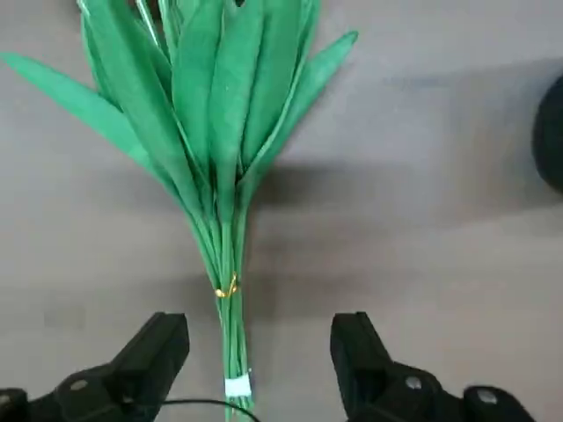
[request] Based on this photo, what's the distance between pixel (60, 156) and the tulip @ (230, 211)? Give it in mm. Roughly is fine.
[reply] 123 mm.
[request] How far into the scene is the tulip @ (230, 211), counting from the camera? Give it in mm. Roughly is fine.
[reply] 190 mm.
[request] I want to know how far pixel (60, 156) is from the camera. Give it in mm. Roughly is fine.
[reply] 217 mm.
[request] What's the length of the vector from pixel (459, 161) to pixel (418, 152)? Give it in mm. Roughly is fine.
[reply] 29 mm.
[request] Camera distance of pixel (526, 46)? Give it in mm. Roughly is fine.
[reply] 211 mm.
[request] Can you tell how far pixel (459, 161) is from the camera? Give it in mm. Roughly is fine.
[reply] 225 mm.
[request] How far does pixel (361, 108) sit from pixel (513, 211)? Give it in mm. Roughly is fine.
[reply] 129 mm.
[request] How far off is pixel (513, 211) from whoever took this picture? Give it in mm. Roughly is fine.
[reply] 234 mm.
